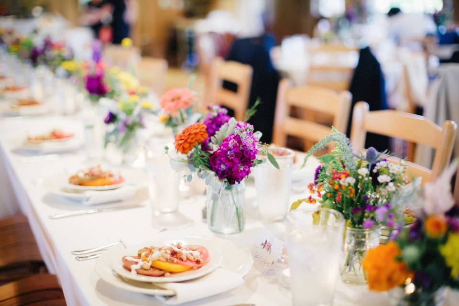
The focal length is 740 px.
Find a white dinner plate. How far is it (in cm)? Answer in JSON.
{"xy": [224, 246], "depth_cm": 137.6}
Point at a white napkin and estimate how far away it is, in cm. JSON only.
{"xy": [99, 195], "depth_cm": 164.8}
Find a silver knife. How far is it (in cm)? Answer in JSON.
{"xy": [93, 211], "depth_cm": 161.8}
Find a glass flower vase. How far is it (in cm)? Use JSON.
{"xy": [357, 253], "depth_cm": 129.7}
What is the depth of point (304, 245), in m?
1.193
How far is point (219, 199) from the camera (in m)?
1.475
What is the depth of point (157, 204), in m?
1.587
